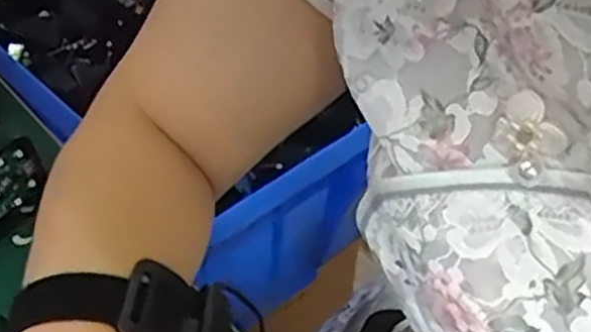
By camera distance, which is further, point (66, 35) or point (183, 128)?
point (66, 35)

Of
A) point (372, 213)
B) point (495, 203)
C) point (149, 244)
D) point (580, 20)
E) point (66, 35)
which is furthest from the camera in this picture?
point (66, 35)

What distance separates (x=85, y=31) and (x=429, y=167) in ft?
2.007

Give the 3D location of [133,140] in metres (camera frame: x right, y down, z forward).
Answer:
(-0.074, -0.011, 0.327)

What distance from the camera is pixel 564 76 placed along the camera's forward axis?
206mm

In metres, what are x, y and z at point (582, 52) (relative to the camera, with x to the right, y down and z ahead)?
(0.077, -0.030, 0.201)

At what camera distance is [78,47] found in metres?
0.758

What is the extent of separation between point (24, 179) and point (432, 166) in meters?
0.260

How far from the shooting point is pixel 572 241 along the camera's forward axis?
0.739ft

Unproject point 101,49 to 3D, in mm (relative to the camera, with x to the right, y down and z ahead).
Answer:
(-206, -123, 764)

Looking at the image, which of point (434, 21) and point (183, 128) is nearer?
point (434, 21)

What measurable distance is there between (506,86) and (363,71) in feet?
0.160

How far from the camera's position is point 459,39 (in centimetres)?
23.6

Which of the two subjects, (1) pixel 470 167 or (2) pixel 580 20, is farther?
(1) pixel 470 167

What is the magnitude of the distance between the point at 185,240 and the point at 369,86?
12.4 centimetres

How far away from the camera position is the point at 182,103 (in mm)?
329

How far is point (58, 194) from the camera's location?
32.3 centimetres

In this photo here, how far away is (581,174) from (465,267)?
0.045 m

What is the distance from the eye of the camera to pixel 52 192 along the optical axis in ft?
1.064

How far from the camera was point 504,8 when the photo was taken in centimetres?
21.3

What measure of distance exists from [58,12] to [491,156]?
26.20 inches

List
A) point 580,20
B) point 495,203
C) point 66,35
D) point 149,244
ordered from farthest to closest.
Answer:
point 66,35 > point 149,244 > point 495,203 > point 580,20

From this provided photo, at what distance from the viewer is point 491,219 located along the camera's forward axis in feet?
0.767
